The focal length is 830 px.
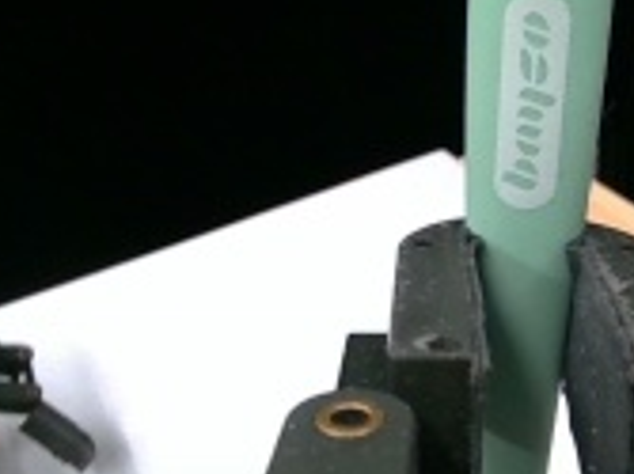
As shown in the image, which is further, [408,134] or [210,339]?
[408,134]

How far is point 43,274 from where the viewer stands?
124.1 cm

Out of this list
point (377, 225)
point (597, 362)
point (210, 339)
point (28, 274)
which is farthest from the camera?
point (28, 274)

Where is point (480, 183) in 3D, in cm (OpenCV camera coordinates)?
(1.9, -0.6, 9.3)

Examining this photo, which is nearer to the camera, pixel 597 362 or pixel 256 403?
pixel 597 362

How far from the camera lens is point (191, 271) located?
624 millimetres

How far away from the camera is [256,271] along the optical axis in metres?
0.612

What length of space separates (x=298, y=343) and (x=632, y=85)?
106.4 centimetres

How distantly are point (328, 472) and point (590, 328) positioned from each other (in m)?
0.037

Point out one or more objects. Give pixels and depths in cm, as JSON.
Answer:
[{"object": "handle", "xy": [529, 130], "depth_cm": 8.7}]

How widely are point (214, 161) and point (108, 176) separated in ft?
0.502

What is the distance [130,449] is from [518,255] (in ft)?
1.441

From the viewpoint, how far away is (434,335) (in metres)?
0.076

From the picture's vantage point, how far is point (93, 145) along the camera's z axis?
1175mm

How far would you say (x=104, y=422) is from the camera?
1.697ft

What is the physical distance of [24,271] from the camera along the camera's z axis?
4.028ft

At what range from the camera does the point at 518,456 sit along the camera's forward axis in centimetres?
10.6

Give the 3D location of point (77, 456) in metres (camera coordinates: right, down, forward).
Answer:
(-0.123, 0.115, 0.454)
